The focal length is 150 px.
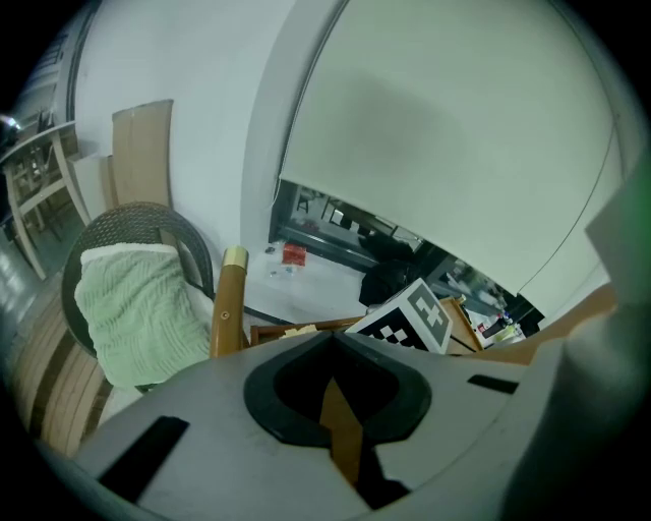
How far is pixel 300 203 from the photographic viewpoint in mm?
1405

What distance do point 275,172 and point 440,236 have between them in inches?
28.81

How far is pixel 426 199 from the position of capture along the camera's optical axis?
506 mm

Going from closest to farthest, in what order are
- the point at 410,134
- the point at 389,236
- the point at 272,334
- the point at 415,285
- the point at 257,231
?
1. the point at 415,285
2. the point at 272,334
3. the point at 410,134
4. the point at 257,231
5. the point at 389,236

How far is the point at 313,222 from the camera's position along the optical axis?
1.106 meters

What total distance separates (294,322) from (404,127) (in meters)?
0.962

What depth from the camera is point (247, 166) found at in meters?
0.352

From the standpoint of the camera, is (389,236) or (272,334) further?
(389,236)

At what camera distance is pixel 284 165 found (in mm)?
512

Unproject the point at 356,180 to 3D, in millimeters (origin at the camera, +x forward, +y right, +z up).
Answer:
(513, 101, 280)

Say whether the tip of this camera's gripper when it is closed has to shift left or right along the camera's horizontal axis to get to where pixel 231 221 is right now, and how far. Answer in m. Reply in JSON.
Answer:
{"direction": "left", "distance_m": 0.323}

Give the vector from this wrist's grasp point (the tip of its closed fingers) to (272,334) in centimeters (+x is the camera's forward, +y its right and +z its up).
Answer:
(11.6, -9.9, -7.0)

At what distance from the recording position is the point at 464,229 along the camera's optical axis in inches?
21.23

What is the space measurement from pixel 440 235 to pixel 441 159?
1.034 feet

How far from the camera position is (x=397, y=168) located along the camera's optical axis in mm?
463

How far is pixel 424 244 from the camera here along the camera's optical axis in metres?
0.881

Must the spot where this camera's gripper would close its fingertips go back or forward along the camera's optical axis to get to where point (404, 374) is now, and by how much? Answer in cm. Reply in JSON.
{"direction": "back", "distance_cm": 5.7}

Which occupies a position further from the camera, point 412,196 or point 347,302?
point 347,302

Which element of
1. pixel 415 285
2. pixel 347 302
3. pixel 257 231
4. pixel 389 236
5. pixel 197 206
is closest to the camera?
pixel 415 285

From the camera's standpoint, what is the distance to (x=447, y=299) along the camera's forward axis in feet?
1.493

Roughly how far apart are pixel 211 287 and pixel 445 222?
0.910 m

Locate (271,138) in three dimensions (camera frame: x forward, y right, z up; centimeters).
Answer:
(38.2, -17.4, 36.3)

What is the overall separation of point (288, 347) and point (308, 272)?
66.3cm

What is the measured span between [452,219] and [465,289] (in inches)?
43.26

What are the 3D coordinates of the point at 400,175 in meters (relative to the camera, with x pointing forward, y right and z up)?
(0.475, 0.253, 0.292)

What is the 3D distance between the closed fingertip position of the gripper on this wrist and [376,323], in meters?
0.037

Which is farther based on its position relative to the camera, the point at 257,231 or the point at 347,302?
the point at 347,302
